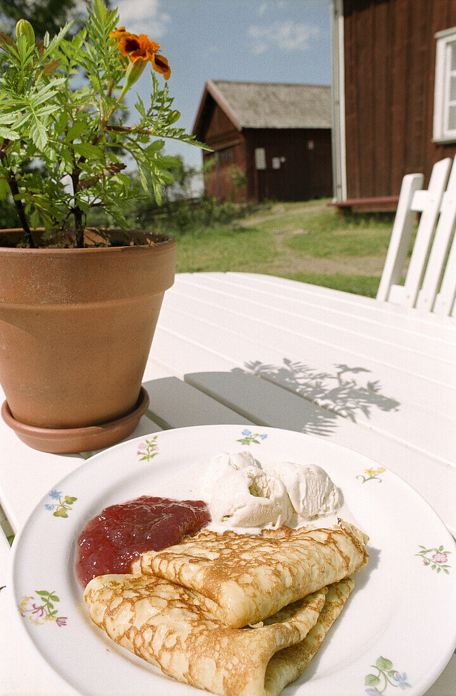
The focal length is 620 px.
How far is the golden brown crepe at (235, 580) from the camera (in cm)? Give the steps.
Opposite edges: (134, 571), (367, 556)
Real size: about 12.3 cm
Apparent size = sqrt((367 - 134)^2 + (571 - 556)^2) = 233 px
Distance = focal length * real size / apparent size = 620 * 12.3 / 233 = 32.7 cm
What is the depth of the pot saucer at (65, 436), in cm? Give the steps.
Opposite edges: (2, 418), (149, 404)
Real size: about 11.7 cm
Apparent size = sqrt((149 - 2)^2 + (418 - 404)^2) = 148 px
Distance = focal length * real size / apparent size = 620 * 11.7 / 148 = 49.0 cm
